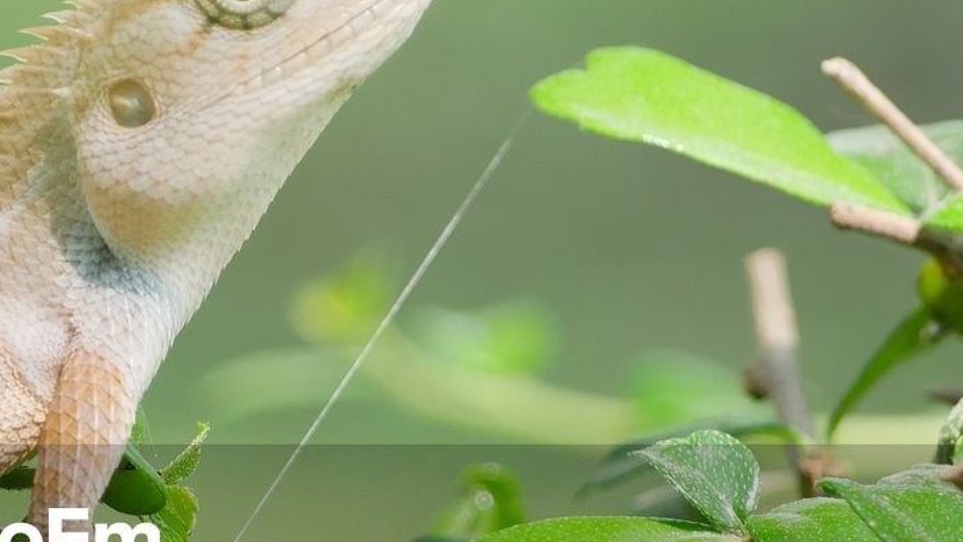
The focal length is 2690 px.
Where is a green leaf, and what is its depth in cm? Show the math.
Location: (706, 125)
Endpoints: (550, 76), (900, 202)
Apparent size = √((900 - 550)² + (202 - 76)²) = 372 px
True size ≈ 2.9 cm
Depth = focal length × true size / apparent size = 2690 × 2.9 / 372 = 21.0 cm
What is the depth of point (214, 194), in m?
0.296
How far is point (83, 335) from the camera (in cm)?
28.8
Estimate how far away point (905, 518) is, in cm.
20.2
